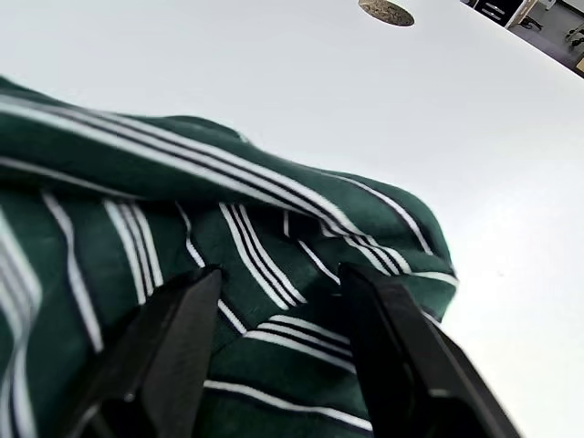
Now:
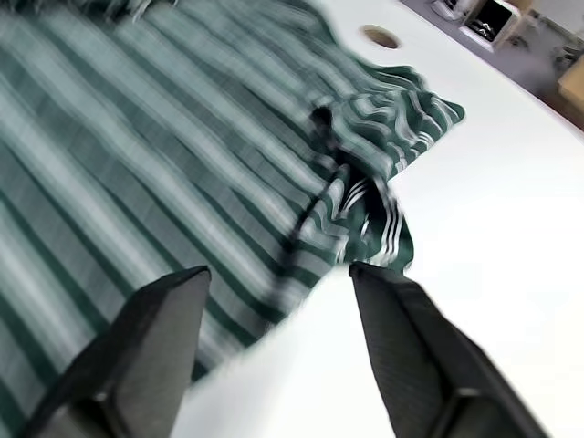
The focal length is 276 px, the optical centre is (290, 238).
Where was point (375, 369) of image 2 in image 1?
on the gripper
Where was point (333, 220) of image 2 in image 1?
moved
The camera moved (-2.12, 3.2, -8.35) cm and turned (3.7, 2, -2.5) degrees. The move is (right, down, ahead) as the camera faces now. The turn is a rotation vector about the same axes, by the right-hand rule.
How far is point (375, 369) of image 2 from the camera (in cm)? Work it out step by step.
Match in image 1: it moves with the camera, so can't triangulate
Depth ≈ 8.2 cm
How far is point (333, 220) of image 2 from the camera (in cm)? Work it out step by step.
Match in image 1: it moved, so can't triangulate
Depth ≈ 18.6 cm
